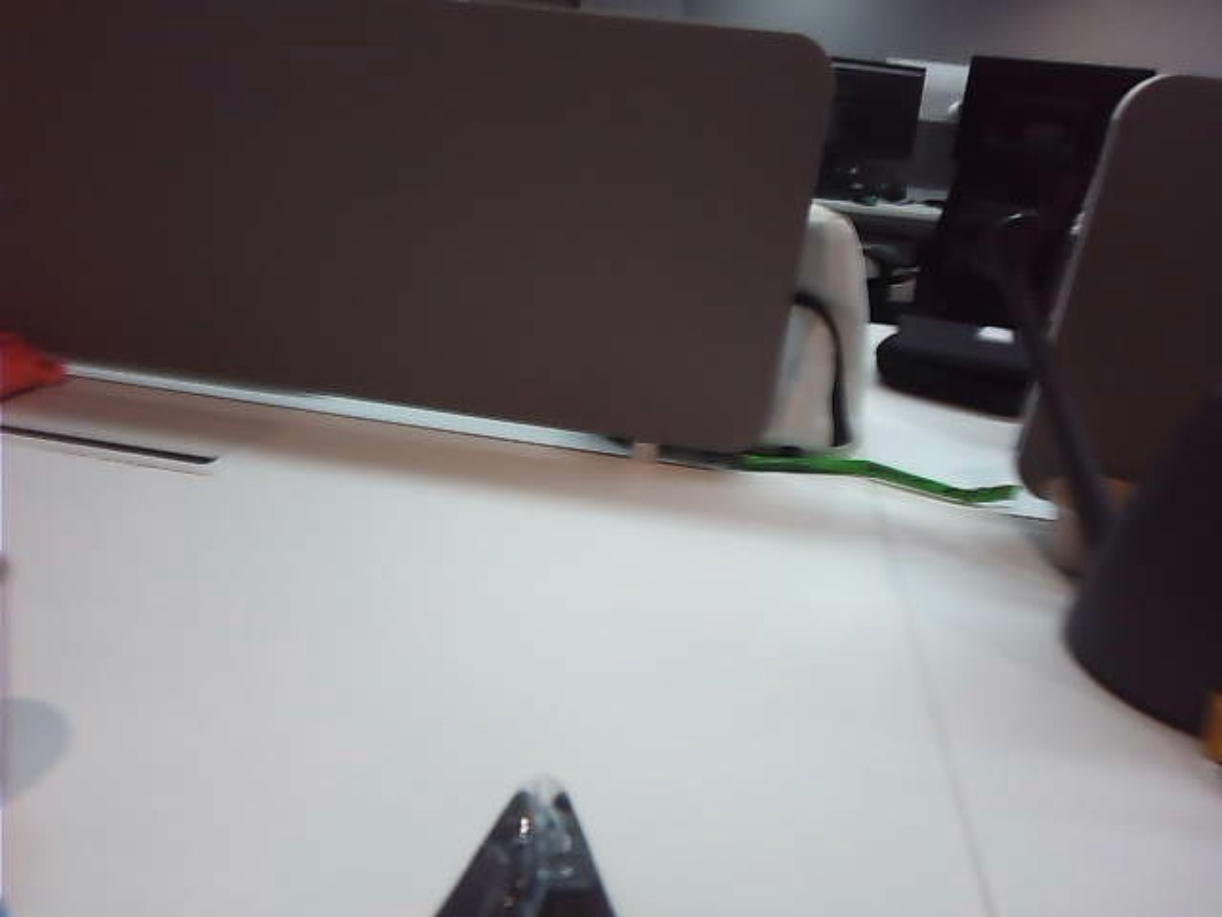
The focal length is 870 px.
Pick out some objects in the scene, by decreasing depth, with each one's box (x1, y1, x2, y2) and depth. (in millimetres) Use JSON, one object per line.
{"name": "black computer monitor", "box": [819, 57, 924, 193], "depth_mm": 3522}
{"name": "black office chair", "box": [876, 57, 1153, 416], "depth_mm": 2749}
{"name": "black computer monitor", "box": [955, 55, 1155, 172], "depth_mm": 2703}
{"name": "white bag", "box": [758, 204, 869, 451], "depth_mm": 775}
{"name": "green strap", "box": [739, 453, 1020, 504], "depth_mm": 767}
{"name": "red object", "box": [0, 332, 65, 399], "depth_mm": 753}
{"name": "gray desk divider panel", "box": [0, 0, 831, 449], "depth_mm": 672}
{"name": "gray desk divider panel", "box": [1020, 76, 1222, 489], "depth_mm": 637}

